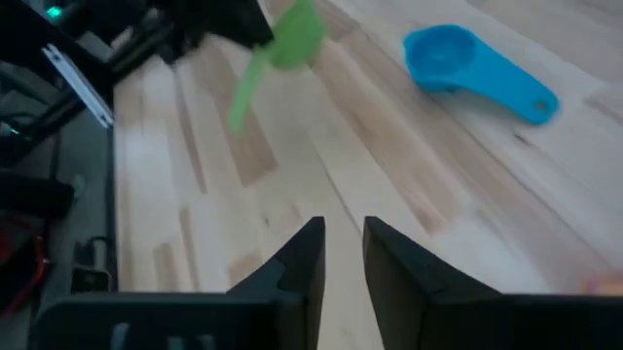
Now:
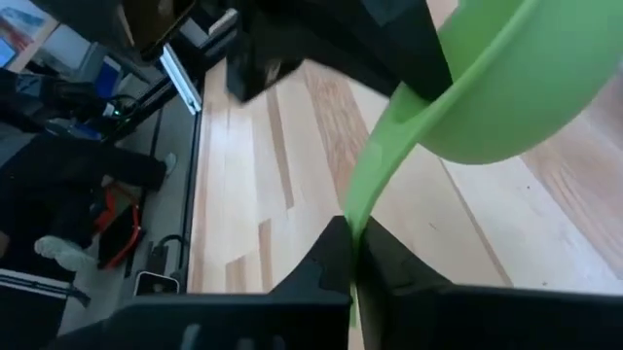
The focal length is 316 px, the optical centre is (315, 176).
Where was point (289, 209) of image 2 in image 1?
[204, 195]
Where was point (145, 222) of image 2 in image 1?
[53, 251]
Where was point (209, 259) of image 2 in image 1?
[137, 248]
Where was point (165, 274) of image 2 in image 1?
[96, 268]
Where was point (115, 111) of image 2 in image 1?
[12, 130]
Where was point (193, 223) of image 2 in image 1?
[117, 222]
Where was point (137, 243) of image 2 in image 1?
[46, 277]
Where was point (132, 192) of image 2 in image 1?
[32, 224]
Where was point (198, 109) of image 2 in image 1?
[110, 122]
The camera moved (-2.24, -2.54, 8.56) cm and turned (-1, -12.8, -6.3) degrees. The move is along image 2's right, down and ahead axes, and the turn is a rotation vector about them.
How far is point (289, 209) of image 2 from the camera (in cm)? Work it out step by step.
In image 1: (204, 195)
Lens distortion: small
Corrected for the turn = (204, 195) rotated by (1, 12.8, 6.3) degrees = (278, 181)
Disparity in y = 181 - 209 = -28 px
Pixels from centre = 181 - 176 = 5 px
Depth = (focal length · move down - pixels from centre · move ahead) / disparity = (316 · (-2.54) - 5 · 8.56) / (-28) = (-802.64 - 42.8) / (-28) = -845.44 / (-28) = 30.2 cm
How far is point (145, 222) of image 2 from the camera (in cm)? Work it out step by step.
In image 1: (53, 251)
Lens distortion: small
Corrected for the turn = (53, 251) rotated by (1, 12.8, 6.3) degrees = (150, 214)
Disparity in y = 214 - 222 = -8 px, too small to triangulate
Estimated depth ≈ 206.4 cm
